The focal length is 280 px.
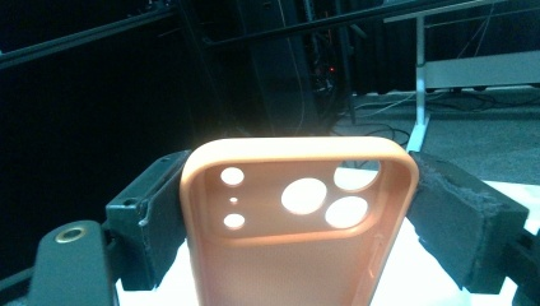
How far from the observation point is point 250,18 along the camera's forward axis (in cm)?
136.0

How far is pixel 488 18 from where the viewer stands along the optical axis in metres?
1.415

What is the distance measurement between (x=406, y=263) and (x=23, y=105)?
114.3cm

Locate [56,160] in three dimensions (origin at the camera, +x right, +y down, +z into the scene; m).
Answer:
(-0.747, 0.027, 0.964)

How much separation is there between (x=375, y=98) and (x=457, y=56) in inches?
24.85

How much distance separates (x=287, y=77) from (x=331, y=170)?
1.498 meters

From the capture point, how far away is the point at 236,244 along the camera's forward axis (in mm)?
91

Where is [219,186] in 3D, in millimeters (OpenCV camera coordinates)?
(-15, 10, 83)

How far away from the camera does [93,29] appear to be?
104.8 centimetres

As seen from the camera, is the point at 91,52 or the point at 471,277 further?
the point at 91,52

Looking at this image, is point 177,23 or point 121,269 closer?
point 121,269

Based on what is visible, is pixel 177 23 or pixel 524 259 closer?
pixel 524 259

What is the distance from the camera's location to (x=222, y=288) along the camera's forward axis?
0.100 meters

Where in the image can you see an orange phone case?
(299, 223)

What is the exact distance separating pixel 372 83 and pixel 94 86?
6.030ft

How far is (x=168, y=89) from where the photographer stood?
1363 mm

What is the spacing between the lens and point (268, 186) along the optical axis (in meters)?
0.085

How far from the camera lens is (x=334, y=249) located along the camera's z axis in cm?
9.5
